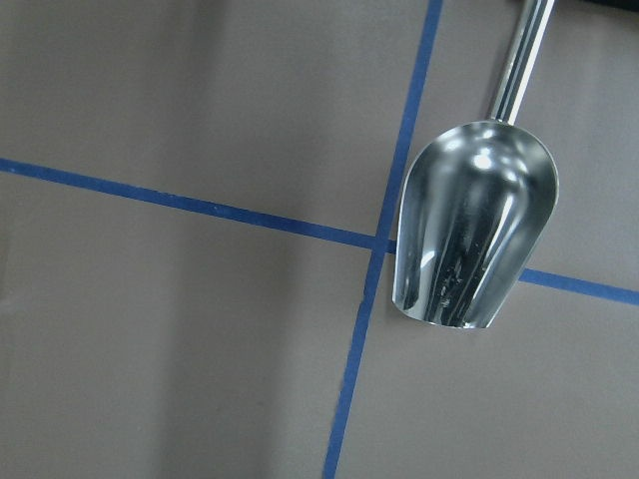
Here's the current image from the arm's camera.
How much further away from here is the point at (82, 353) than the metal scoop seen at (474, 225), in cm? 4.8 cm farther.
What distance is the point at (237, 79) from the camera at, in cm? I'd estimate 34.5 cm.
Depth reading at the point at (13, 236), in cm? Roughly 35.8 cm from the viewpoint.
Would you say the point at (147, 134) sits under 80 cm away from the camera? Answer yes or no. Yes.
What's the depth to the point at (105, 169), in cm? The camera is 35.3 cm from the point at (105, 169).
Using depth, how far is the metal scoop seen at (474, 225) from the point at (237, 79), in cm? I'd say 20.2 cm.
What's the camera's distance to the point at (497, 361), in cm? It's about 34.5 cm away.
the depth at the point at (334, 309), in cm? Looks like 34.9 cm.
